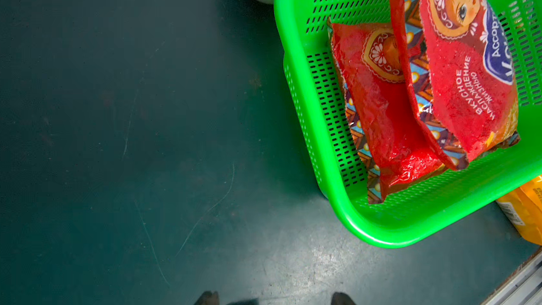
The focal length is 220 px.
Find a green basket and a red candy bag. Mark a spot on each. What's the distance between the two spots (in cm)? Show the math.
Green basket: pixel (417, 211), depth ≈ 21.6 cm
Red candy bag: pixel (399, 158), depth ≈ 23.6 cm
Gap in the image plane ≈ 5.3 cm
Depth gap = 23.6 − 21.6 = 2.0 cm
Straight-line distance = √(gap in the image plane² + depth gap²) = √(5.3² + 2.0²) = 5.7 cm
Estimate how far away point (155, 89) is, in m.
0.23
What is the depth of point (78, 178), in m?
0.21
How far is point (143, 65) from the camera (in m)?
0.23
